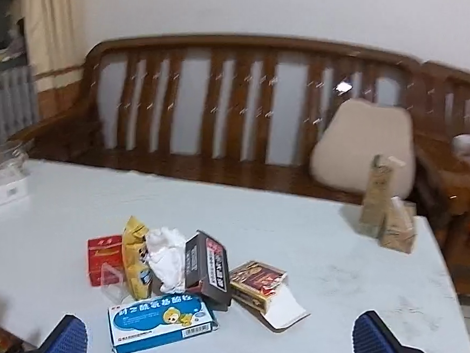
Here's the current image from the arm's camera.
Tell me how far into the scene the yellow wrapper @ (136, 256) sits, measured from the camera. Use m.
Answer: 0.380
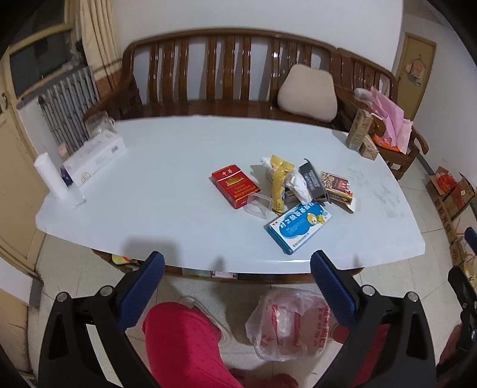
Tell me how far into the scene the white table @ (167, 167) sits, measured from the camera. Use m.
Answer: 0.401
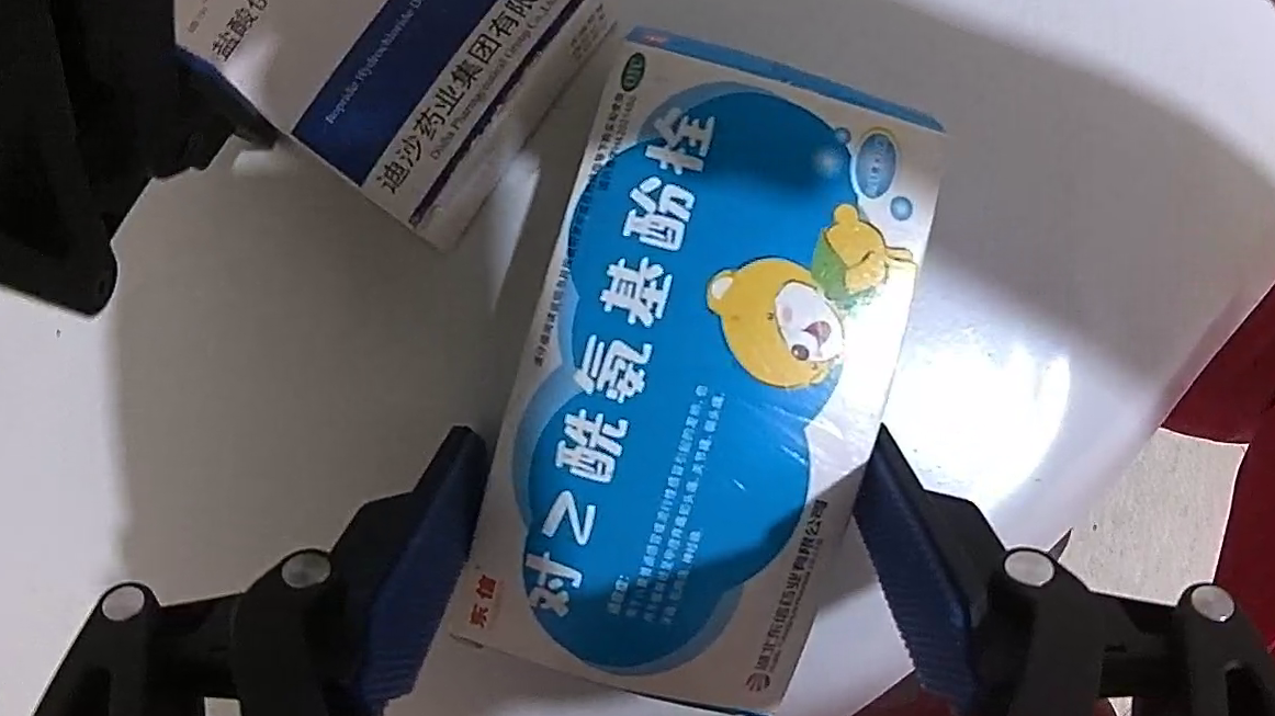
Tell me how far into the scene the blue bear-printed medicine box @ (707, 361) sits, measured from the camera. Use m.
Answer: 0.102
